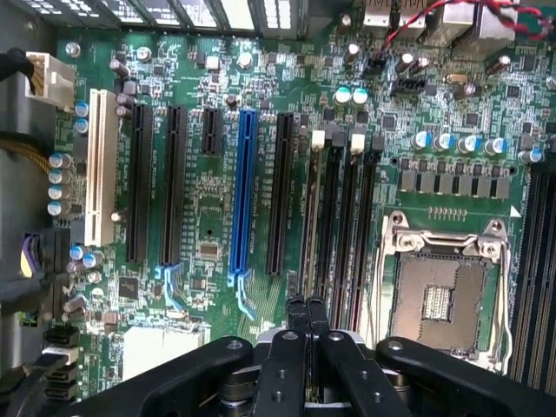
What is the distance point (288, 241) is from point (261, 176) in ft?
0.132

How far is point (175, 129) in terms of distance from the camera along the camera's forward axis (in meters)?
0.190

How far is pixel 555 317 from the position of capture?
0.193 meters

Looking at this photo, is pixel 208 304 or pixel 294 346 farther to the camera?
pixel 208 304

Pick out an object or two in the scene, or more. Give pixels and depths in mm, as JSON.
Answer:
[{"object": "slot latch", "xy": [318, 137], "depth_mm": 175}, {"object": "ram", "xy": [310, 217], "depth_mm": 194}, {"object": "motherboard", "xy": [208, 217], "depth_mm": 200}]

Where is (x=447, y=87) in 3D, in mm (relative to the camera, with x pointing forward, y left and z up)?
(189, -95, 70)

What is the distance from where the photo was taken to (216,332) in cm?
20.5

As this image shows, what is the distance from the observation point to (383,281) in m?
0.196

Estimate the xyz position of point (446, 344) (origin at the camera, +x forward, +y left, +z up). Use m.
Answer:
(0.196, -0.098, -0.076)

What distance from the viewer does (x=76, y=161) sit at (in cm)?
19.9

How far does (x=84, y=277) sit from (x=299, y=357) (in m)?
0.165

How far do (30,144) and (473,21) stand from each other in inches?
9.24

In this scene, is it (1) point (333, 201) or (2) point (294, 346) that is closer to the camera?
(2) point (294, 346)

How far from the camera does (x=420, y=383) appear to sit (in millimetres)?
95

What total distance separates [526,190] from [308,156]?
0.408 feet

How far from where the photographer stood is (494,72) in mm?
183

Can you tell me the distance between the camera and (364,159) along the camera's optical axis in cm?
18.9
